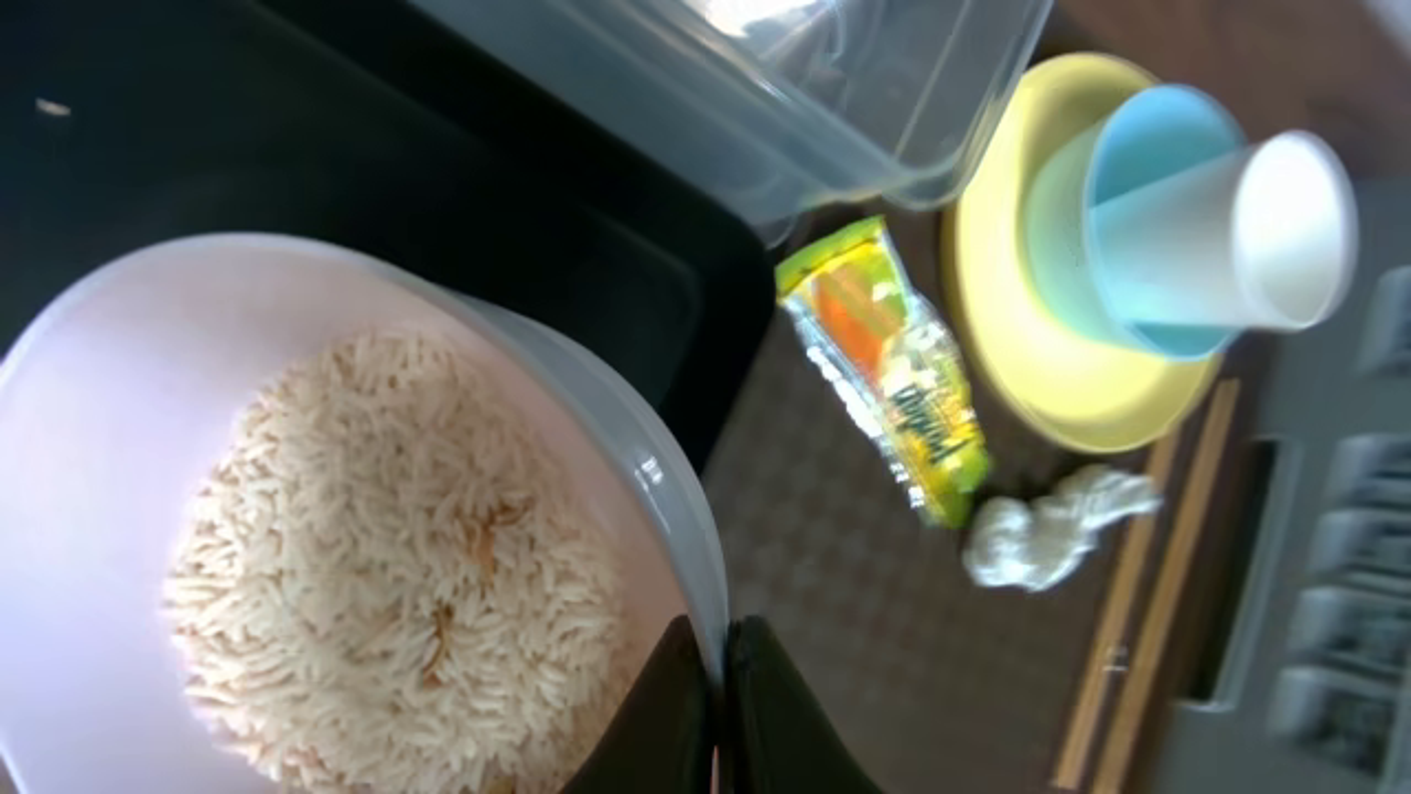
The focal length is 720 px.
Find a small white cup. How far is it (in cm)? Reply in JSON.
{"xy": [1226, 250], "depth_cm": 26.5}
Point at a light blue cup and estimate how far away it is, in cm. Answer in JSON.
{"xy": [1169, 131], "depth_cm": 32.3}
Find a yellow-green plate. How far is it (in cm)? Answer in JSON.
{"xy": [1099, 395], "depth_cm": 35.4}
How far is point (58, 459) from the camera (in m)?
0.11
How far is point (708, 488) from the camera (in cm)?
27.3
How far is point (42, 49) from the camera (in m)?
0.19
